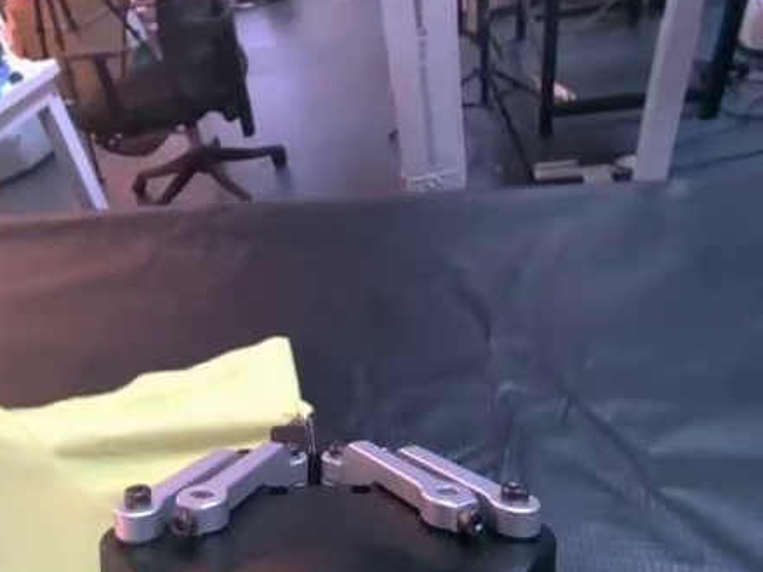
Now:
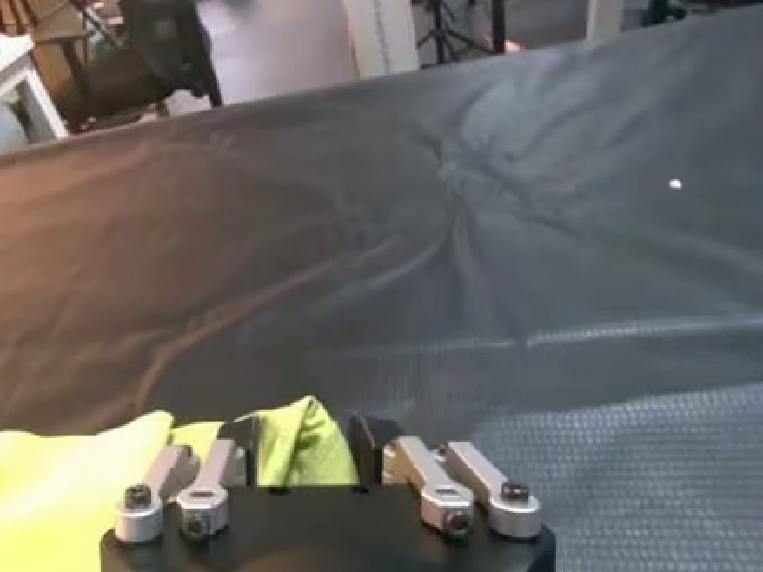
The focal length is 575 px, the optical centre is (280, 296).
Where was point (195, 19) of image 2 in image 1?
[233, 40]
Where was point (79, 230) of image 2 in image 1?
[55, 357]
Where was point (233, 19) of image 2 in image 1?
[275, 34]
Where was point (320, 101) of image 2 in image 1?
[349, 216]
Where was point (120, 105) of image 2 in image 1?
[150, 125]
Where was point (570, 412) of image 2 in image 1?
out of view
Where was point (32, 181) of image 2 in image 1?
[19, 269]
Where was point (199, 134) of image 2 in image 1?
[207, 238]
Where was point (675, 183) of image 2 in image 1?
out of view
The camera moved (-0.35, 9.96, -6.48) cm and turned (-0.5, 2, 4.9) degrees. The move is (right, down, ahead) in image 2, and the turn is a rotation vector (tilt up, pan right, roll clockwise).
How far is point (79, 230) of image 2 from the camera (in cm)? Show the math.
Match in image 1: (55, 357)
Lens distortion: small
With the camera's turn undone = (55, 357) rotated by (0.5, -2, -4.9) degrees = (38, 373)
Shift in y = 373 - 230 = 143 px
Pixels from centre = 373 - 296 = 77 px
Depth = (focal length * move down - pixels from centre * move ahead) / shift = (575 * 9.96 - 77 * (-6.48)) / 143 = (5727 - (-498.96)) / 143 = 6225.96 / 143 = 43.5 cm
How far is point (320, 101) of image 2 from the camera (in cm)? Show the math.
Match in image 1: (349, 216)
Lens distortion: small
With the camera's turn undone = (349, 216) rotated by (0.5, -2, -4.9) degrees = (322, 206)
Shift in y = 206 - 101 = 105 px
Pixels from centre = 206 - 296 = -90 px
Depth = (focal length * move down - pixels from centre * move ahead) / shift = (575 * 9.96 - (-90) * (-6.48)) / 105 = (5727 - 583.2) / 105 = 5143.8 / 105 = 49.0 cm
